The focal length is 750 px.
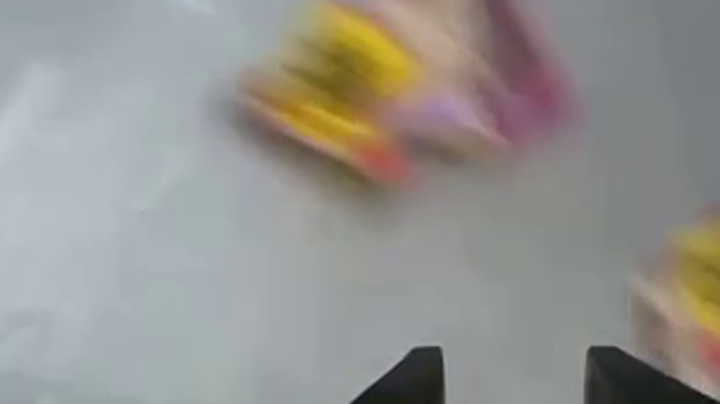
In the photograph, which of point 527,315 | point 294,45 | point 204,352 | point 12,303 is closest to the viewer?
point 12,303

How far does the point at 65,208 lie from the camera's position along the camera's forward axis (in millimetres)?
269

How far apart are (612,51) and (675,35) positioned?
0.057 metres

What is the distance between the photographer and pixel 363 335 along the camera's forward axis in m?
0.304

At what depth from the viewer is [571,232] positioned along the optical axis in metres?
0.364

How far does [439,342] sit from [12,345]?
6.32 inches

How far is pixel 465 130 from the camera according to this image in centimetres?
32.9

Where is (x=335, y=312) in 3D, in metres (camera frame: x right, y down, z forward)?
(-0.009, 0.045, 0.301)

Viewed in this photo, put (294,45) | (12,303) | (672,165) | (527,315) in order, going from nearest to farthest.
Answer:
(12,303)
(294,45)
(527,315)
(672,165)

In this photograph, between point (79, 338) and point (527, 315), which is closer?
point (79, 338)

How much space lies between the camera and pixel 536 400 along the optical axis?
0.331 m

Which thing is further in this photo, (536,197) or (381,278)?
(536,197)

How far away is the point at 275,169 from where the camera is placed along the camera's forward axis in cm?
30.6

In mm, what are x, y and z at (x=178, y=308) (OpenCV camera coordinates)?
(-64, 39, 277)

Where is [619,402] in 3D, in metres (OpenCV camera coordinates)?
(0.032, 0.024, 0.086)

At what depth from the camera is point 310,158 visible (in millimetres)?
313

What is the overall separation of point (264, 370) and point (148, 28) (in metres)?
0.136

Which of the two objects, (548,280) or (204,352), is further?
(548,280)

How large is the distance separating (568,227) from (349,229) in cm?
11.9

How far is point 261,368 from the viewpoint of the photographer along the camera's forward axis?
28.3cm

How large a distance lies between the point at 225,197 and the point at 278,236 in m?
0.025

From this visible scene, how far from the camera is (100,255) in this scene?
27.0 cm

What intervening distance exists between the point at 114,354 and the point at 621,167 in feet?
0.874
